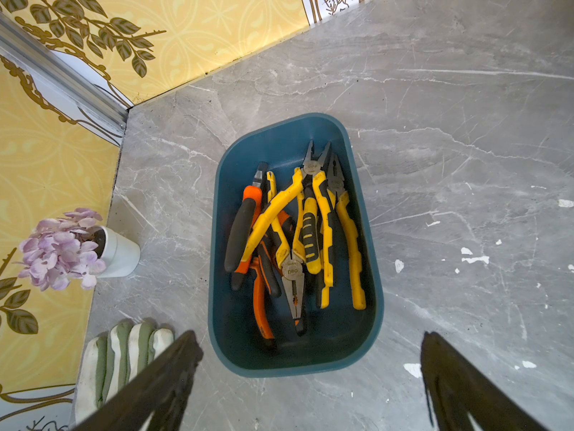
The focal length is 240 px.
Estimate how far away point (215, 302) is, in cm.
23.6
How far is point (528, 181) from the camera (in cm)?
24.7
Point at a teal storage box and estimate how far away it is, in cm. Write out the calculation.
Position in the image: (340, 336)
Endpoints: (266, 127), (305, 373)
Size in pixels = √((305 − 266)² + (373 − 127)²) = 249 px
Real size ≈ 24.8 cm
Distance = focal length × real size / size in pixels = 240 × 24.8 / 249 = 23.9 cm
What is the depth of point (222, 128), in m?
0.419
